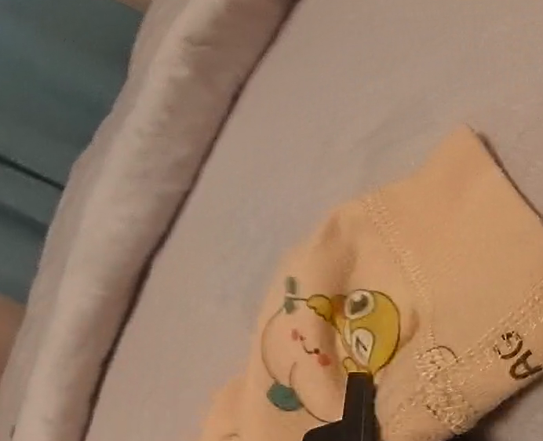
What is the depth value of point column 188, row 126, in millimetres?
353
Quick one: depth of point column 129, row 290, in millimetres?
384
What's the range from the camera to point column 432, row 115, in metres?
0.168
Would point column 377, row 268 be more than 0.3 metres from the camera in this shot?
No
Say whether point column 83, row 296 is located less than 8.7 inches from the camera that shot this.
No
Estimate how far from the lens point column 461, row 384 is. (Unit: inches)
3.7
